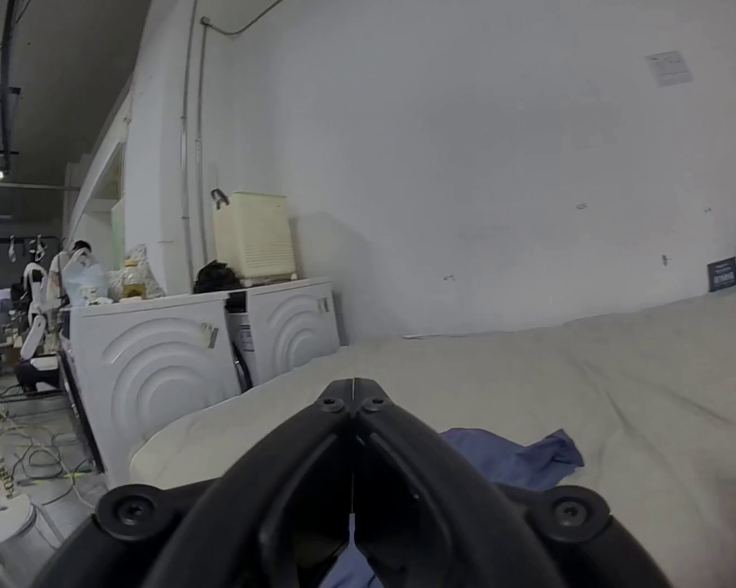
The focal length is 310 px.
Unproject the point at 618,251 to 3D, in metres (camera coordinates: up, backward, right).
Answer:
(0.127, -1.025, 1.029)

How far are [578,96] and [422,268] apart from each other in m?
1.093

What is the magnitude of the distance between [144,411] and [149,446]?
0.226 metres

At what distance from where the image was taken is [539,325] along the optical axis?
124.3cm

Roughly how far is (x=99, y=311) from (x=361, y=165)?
1392mm

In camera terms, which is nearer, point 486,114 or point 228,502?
point 228,502

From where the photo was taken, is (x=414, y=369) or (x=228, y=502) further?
(x=414, y=369)

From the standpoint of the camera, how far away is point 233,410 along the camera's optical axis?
30.89 inches

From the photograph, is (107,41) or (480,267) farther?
(107,41)

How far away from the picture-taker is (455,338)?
4.165 ft

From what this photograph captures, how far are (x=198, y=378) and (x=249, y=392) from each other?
20.2cm

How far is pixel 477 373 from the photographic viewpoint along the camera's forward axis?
84.0 centimetres

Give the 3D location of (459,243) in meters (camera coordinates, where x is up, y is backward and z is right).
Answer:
(0.219, -1.386, 0.419)

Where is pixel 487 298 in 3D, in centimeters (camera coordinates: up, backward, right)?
(-3.2, -135.3, 53.4)

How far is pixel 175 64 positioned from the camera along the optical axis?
163.0cm

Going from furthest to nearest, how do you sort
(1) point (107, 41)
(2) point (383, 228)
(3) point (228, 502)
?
(1) point (107, 41) > (2) point (383, 228) > (3) point (228, 502)

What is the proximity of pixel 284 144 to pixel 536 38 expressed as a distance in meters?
1.634

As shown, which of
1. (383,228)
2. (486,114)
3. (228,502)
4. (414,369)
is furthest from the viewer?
(383,228)

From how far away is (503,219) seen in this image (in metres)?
1.266

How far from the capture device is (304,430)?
3.24 inches

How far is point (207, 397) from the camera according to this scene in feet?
3.184

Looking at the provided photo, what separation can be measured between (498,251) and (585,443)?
1016mm

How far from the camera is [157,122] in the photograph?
163.2cm
